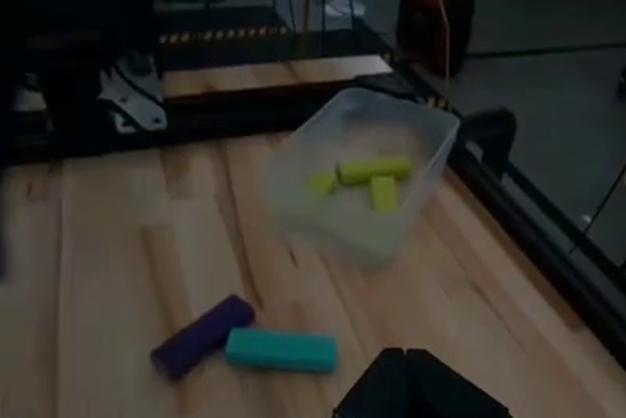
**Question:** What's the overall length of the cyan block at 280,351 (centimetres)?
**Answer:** 7.6 centimetres

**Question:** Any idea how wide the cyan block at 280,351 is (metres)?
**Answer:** 0.027 metres

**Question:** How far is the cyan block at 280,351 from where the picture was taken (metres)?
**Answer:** 0.348 metres

